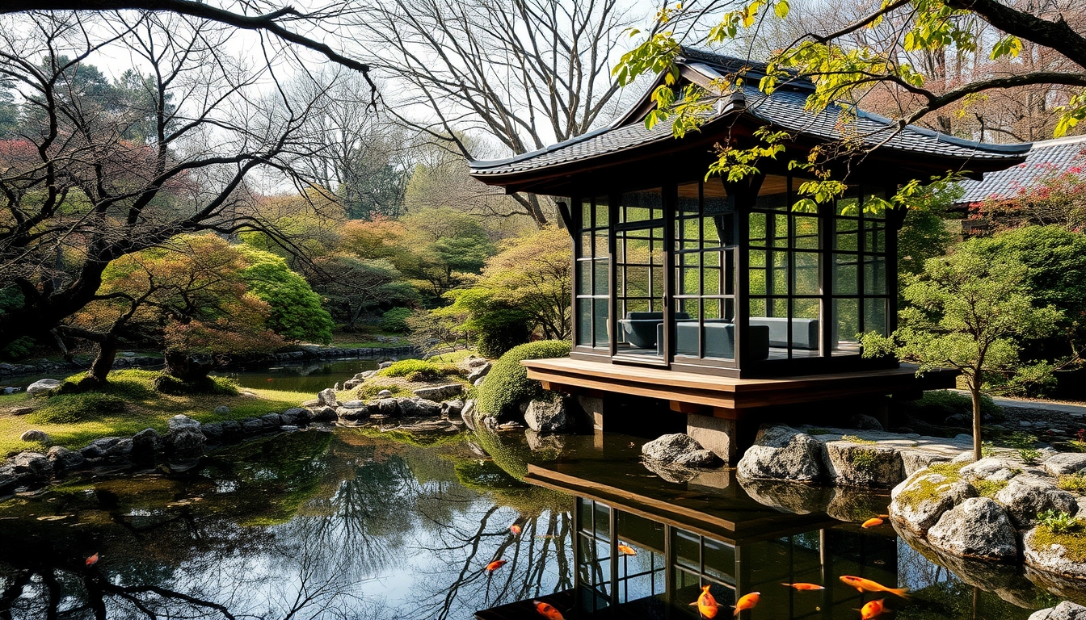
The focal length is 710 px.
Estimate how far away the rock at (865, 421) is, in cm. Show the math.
Edge pixels: (850, 425), (883, 427)
Real size ≈ 33.8 cm
Apparent size = √((883 − 850)² + (427 − 425)²) = 33 px
Depth = focal length × real size / apparent size = 710 × 33.8 / 33 = 727.2 cm
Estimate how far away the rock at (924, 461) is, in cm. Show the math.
Edge pixels: (903, 470), (950, 456)
Real size ≈ 39.2 cm
Apparent size = √((950 − 903)² + (470 − 456)²) = 49 px
Depth = focal length × real size / apparent size = 710 × 39.2 / 49 = 568.0 cm
